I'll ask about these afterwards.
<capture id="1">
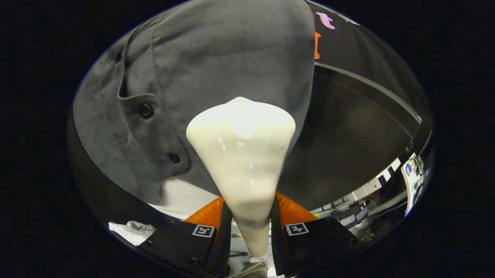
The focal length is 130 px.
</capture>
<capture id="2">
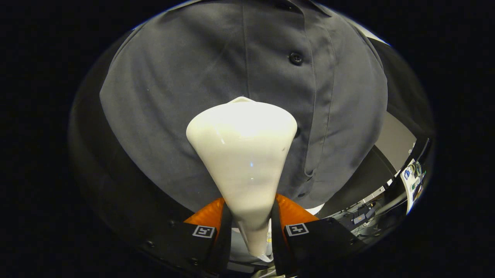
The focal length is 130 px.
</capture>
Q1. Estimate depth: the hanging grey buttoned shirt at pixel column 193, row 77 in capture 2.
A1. Roughly 0.097 meters from the viewpoint.

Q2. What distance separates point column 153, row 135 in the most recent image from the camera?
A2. It's roughly 0.121 meters from the lens.

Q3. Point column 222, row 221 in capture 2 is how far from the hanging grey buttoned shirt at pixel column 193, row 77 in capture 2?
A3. 0.148 meters or so.

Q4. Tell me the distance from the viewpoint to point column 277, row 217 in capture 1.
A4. It's about 0.085 meters away.

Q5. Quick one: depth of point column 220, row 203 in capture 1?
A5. I'd say 0.114 meters.

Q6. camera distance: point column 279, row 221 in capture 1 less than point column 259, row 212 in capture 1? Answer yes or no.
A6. yes

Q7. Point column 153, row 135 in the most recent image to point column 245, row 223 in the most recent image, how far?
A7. That's roughly 0.155 meters.

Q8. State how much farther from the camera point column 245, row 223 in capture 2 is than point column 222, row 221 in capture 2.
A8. 0.022 meters, approximately.

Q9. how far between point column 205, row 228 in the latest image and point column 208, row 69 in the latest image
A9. Around 0.150 meters.

